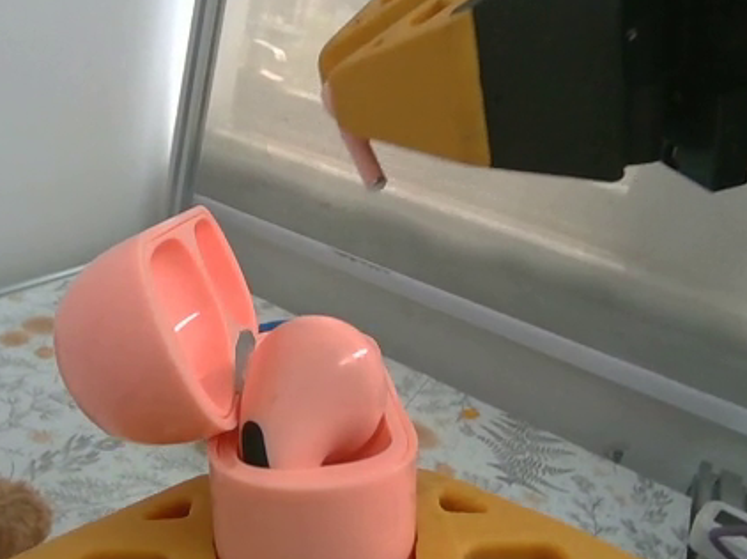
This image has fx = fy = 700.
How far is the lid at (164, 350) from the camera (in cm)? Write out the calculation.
Physical size ~ 2.0 cm
Endpoints: (115, 247), (205, 437)
Size in pixels = sqrt((205 - 115)**2 + (437 - 247)**2) = 210 px
Depth = focal length * physical size / size in pixels = 700 * 2.0 / 210 = 6.7 cm
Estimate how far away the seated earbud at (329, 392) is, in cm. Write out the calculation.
Physical size ~ 1.4 cm
Endpoints: (243, 392), (386, 392)
Size in pixels = 386 - 243 = 143 px
Depth = focal length * physical size / size in pixels = 700 * 1.4 / 143 = 6.9 cm
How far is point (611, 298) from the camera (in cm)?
80.2
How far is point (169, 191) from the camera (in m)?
1.007
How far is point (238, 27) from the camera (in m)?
0.952
